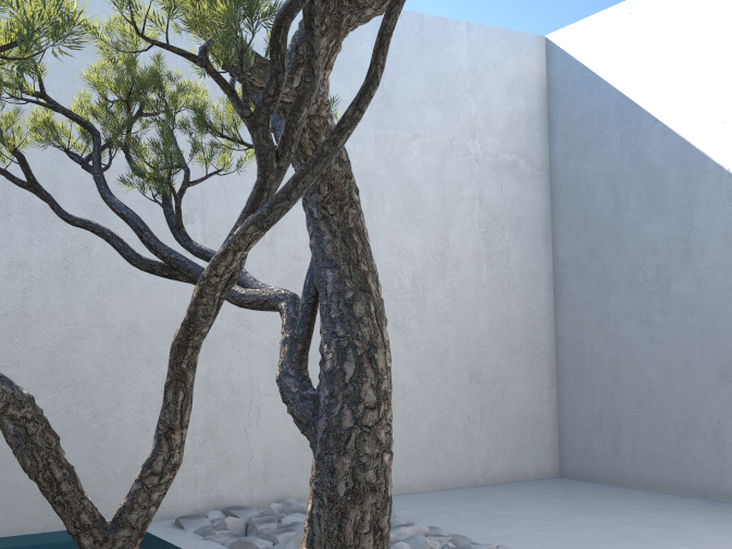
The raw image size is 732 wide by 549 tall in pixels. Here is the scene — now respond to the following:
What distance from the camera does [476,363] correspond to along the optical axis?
5658 millimetres

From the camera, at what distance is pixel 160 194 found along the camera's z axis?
7.82 feet

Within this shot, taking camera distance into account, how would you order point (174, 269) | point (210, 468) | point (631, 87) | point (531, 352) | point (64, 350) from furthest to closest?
point (531, 352) → point (631, 87) → point (210, 468) → point (64, 350) → point (174, 269)

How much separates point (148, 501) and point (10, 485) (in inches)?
119

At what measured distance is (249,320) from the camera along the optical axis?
4.94m

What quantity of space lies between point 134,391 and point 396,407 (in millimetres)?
1501

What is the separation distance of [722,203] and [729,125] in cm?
39

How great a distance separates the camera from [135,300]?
182 inches

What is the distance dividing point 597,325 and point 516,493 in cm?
112

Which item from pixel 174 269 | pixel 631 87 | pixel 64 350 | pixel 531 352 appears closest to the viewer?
pixel 174 269

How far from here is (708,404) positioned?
4.98 metres

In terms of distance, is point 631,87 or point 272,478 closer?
point 272,478

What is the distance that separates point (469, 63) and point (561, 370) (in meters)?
1.94

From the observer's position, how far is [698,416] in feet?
16.5

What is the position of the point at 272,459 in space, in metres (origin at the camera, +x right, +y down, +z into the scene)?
(-0.48, 0.96, 4.94)

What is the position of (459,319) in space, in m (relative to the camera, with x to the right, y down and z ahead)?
(0.54, 0.26, 5.62)

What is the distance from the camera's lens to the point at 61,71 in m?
4.54

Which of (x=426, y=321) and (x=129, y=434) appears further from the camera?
(x=426, y=321)

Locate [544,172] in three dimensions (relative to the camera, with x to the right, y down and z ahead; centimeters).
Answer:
(111, -64, 604)

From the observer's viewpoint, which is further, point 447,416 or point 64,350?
point 447,416

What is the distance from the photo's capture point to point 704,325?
502 cm

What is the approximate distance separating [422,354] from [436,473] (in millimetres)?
679

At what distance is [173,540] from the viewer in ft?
13.4
